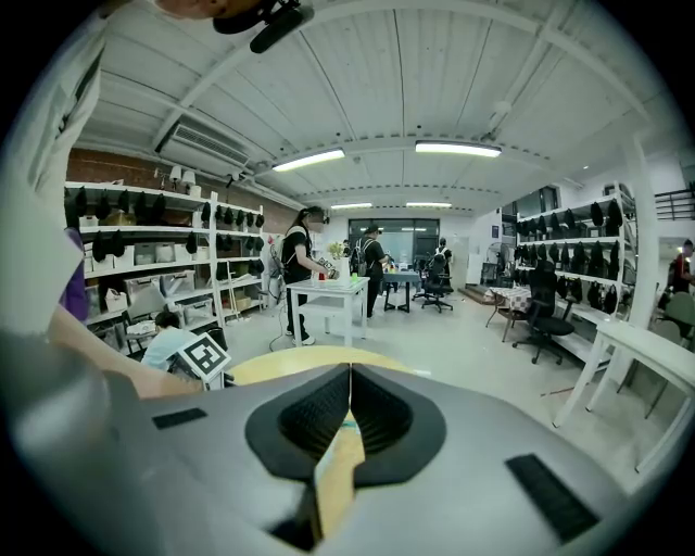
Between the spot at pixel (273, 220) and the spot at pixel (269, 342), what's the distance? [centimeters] 314.3 centimeters
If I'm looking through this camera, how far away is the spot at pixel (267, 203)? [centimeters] 357.5 centimeters
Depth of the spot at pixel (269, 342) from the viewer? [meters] 1.908 meters
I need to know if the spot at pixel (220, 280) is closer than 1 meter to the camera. no
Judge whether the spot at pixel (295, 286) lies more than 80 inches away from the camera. no
